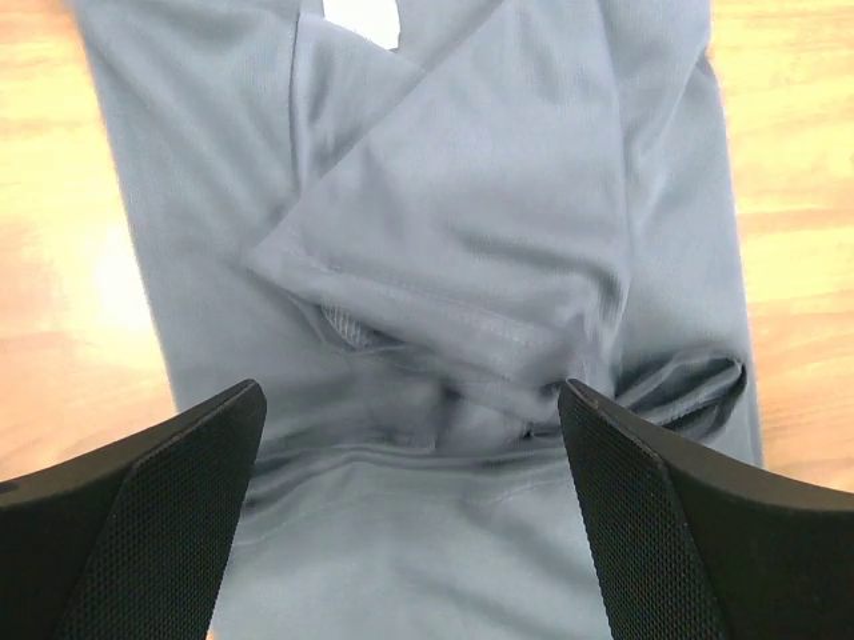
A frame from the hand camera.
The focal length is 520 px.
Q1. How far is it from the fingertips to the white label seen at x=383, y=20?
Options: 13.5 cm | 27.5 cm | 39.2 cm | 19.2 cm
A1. 13.5 cm

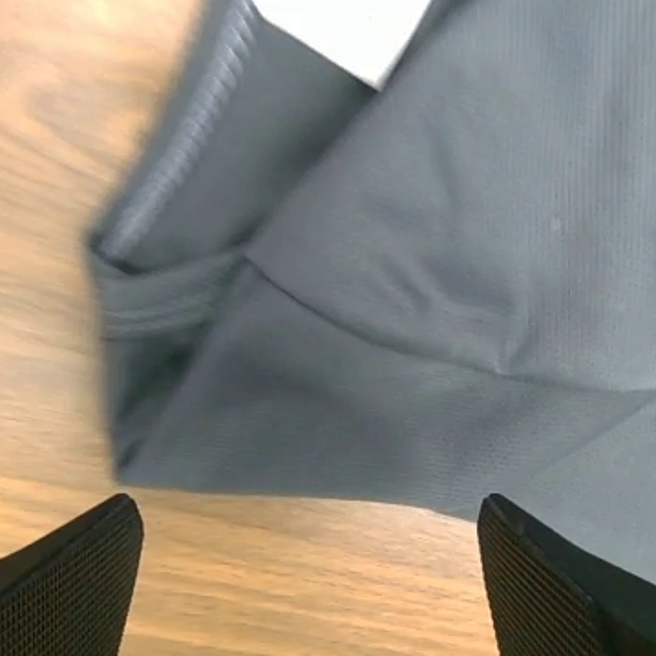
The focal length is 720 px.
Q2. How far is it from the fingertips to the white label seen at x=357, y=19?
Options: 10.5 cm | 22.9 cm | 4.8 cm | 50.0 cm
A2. 10.5 cm

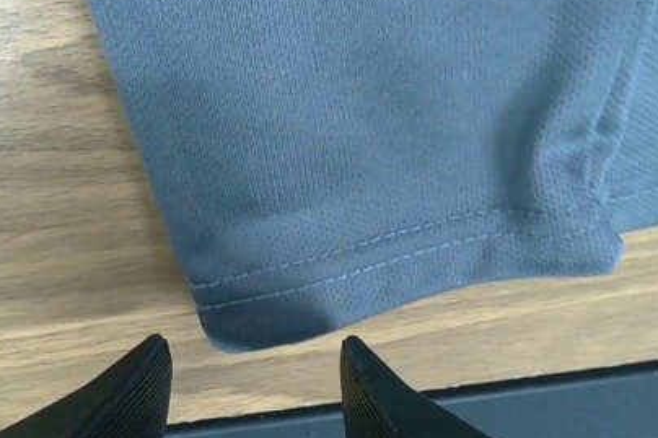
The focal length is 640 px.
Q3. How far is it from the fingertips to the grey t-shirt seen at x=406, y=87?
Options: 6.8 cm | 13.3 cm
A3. 6.8 cm

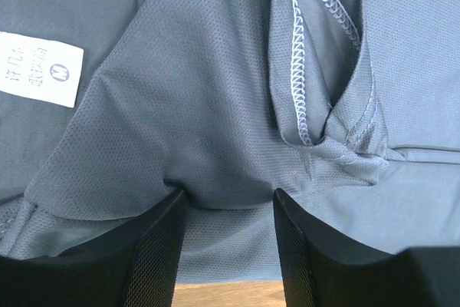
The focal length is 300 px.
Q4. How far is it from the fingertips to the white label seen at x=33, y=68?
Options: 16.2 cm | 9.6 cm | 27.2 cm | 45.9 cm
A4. 9.6 cm

